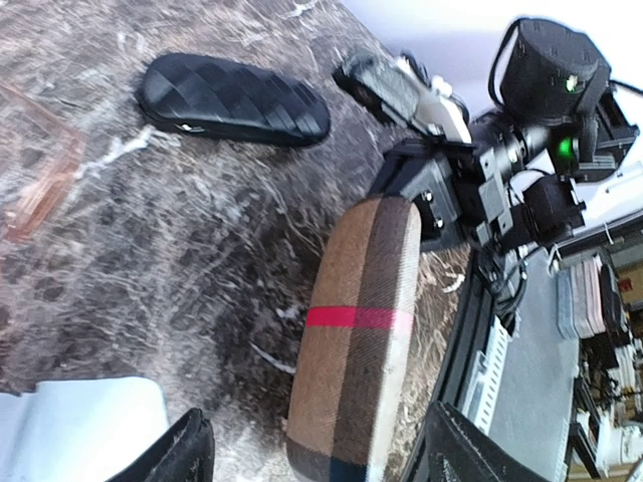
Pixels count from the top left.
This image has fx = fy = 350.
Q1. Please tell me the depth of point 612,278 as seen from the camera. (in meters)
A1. Estimated at 0.534 meters.

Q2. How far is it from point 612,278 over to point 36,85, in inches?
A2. ~36.2 inches

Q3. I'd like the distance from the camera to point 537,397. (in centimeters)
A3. About 43.6 centimeters from the camera.

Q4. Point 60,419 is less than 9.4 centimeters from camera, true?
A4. no

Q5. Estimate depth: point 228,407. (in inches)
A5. It's about 7.5 inches away.

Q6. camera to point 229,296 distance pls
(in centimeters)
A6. The depth is 21.6 centimeters.

